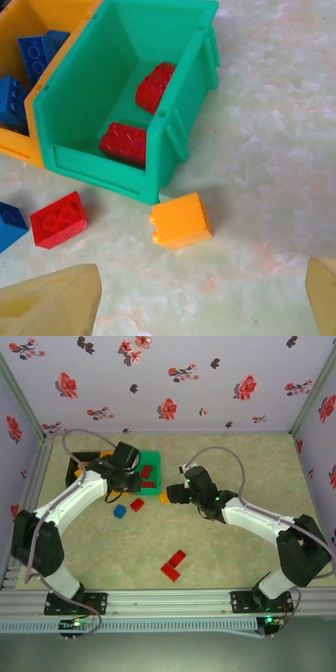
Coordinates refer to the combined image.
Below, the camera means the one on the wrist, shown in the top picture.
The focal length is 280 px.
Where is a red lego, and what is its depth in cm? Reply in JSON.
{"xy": [58, 218], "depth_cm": 24.8}
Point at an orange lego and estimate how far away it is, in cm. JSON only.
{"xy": [180, 221], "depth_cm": 21.4}
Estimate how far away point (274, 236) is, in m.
0.226
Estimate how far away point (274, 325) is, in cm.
20.0
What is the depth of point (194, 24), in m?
0.261
